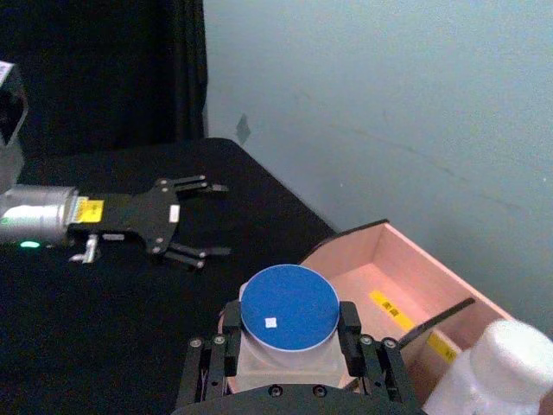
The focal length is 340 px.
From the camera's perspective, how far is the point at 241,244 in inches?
20.48

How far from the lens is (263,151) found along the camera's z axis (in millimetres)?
739

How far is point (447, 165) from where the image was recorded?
1.236 ft

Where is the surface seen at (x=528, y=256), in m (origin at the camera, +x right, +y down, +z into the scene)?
(0.245, 0.047, 0.325)

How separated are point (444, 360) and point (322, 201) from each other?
364mm

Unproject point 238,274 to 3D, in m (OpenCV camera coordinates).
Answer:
(-0.049, 0.091, 0.466)

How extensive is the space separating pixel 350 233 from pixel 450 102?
178mm

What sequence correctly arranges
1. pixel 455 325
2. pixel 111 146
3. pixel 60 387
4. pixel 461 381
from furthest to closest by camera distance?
1. pixel 111 146
2. pixel 60 387
3. pixel 455 325
4. pixel 461 381

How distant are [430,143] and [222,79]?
58.6 centimetres

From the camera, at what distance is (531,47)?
28.6cm

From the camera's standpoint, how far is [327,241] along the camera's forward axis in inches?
12.62

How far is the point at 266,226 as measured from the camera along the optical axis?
56.5 cm

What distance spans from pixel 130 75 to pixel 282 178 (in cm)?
45.7

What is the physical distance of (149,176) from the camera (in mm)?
660

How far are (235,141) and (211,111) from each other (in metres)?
0.157

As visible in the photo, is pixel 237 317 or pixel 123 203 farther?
pixel 123 203

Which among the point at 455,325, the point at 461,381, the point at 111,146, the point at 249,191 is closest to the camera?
the point at 461,381

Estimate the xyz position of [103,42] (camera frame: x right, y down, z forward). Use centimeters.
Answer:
(-37.7, -36.4, 74.3)

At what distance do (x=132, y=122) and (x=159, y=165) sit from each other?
0.772ft

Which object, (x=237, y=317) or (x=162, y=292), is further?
(x=162, y=292)

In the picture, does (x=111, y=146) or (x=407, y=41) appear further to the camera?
(x=111, y=146)

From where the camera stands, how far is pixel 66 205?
309 millimetres

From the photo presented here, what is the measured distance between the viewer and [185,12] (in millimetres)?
805
